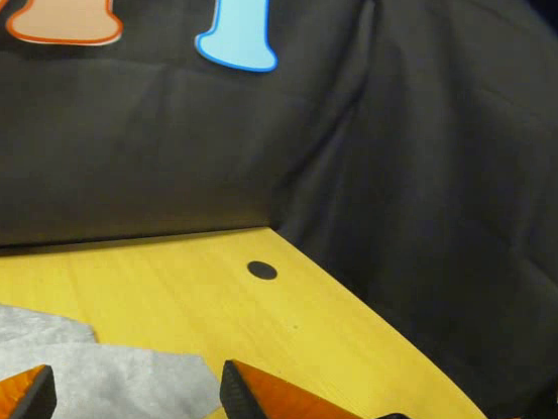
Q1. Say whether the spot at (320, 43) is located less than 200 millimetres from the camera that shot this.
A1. Nope

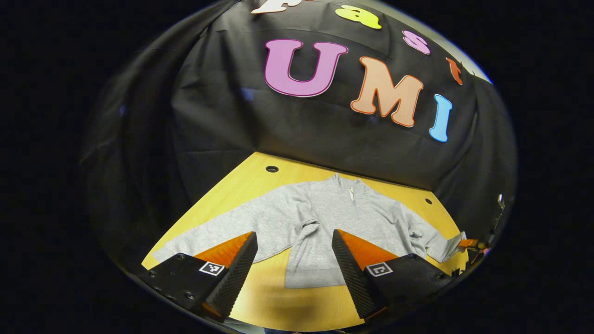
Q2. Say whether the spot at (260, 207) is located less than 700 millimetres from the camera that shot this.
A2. Yep

